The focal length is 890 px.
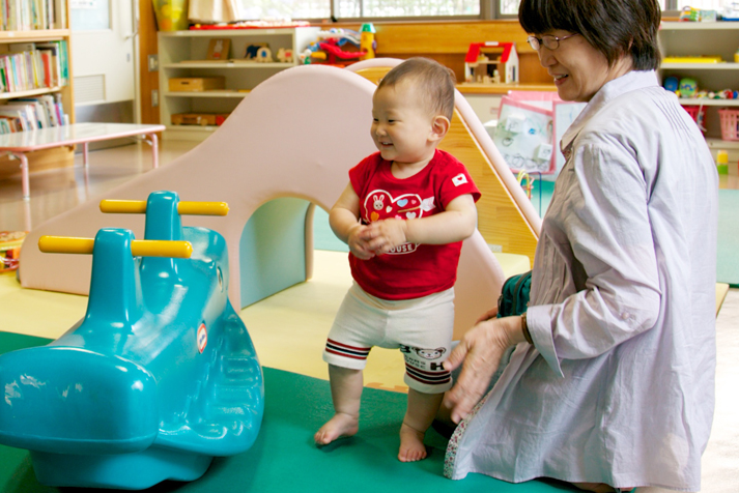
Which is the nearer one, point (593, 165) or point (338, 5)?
point (593, 165)

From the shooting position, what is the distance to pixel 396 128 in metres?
1.67

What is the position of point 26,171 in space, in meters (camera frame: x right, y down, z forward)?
(-1.86, -0.41, 4.76)

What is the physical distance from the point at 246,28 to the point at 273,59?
0.33 meters

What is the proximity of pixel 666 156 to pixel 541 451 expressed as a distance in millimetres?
571

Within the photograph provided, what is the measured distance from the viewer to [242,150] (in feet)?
8.19

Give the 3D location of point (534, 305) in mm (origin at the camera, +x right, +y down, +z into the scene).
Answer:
(295, 105, 1598)

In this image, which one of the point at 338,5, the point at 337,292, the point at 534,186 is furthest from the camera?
the point at 338,5

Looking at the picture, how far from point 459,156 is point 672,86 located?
13.5 ft

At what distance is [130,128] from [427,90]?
14.1 feet

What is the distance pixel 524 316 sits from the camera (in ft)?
4.83

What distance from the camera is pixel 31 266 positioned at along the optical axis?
299 cm

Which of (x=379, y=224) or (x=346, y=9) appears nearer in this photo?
(x=379, y=224)

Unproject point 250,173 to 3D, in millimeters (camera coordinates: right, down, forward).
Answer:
(-337, -207, 2494)

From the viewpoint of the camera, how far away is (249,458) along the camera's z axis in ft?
5.74

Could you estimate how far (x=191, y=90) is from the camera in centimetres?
739

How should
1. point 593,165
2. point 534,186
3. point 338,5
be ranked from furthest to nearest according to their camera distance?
point 338,5 > point 534,186 > point 593,165

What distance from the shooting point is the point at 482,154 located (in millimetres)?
2672

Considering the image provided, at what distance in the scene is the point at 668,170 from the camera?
4.72 feet

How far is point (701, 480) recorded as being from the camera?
5.44ft

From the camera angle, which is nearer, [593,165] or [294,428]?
[593,165]

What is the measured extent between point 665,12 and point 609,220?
213 inches

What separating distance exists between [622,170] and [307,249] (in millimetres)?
1833
